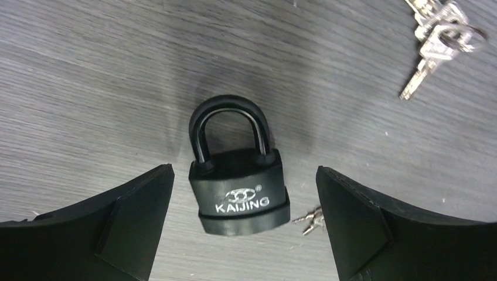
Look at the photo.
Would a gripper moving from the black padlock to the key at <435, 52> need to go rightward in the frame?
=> yes
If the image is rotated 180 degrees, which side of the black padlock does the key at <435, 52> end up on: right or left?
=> left
